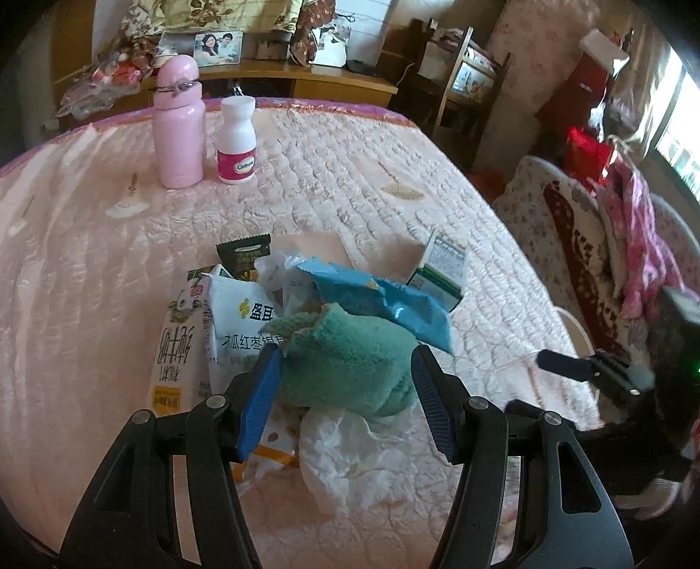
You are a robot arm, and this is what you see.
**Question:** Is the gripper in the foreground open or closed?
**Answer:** It is open.

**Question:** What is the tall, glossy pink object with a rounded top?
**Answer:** A pink bottle.

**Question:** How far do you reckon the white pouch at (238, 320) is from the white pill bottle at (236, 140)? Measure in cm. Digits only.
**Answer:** 22.5

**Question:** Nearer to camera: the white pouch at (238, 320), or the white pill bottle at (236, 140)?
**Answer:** white pouch

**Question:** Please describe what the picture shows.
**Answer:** A black gripper is positioned over a green fuzzy cloth and assorted packets on a pale pink quilted surface, with two bottles standing farther back and furniture in the background.

